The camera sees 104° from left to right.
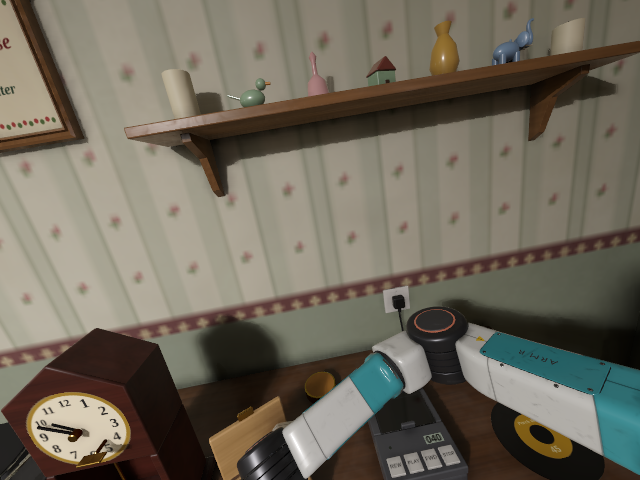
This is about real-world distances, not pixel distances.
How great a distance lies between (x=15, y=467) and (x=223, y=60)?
1053mm

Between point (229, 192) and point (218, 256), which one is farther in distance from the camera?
point (218, 256)

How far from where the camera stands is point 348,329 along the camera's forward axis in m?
0.833

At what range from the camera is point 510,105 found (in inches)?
27.13

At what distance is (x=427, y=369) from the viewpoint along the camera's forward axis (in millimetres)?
401

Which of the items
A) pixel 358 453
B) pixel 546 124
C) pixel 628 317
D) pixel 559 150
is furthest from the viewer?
pixel 628 317

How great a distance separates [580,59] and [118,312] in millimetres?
1323

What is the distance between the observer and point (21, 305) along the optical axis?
0.722 m

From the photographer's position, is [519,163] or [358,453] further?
[519,163]

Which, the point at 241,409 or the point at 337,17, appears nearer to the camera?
the point at 337,17

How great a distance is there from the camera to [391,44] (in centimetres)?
62.7

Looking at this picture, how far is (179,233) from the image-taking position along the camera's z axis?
70.6cm

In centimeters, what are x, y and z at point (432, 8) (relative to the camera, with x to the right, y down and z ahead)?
(27.8, -57.1, 61.4)

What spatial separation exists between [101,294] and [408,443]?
0.889m

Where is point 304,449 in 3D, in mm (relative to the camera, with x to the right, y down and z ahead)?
(-20, 268, 319)

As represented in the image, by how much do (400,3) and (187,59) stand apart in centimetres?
53.4

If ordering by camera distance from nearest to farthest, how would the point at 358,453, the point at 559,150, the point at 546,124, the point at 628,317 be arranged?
1. the point at 358,453
2. the point at 546,124
3. the point at 559,150
4. the point at 628,317

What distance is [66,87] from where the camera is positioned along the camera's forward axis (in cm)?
59.5

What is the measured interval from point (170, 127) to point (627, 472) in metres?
1.061

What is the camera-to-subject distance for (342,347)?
33.46 inches

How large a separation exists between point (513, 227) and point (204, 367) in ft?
3.601

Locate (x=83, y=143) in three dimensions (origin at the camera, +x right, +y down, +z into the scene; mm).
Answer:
(-597, -244, 628)

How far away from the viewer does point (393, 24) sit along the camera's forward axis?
2.022 feet
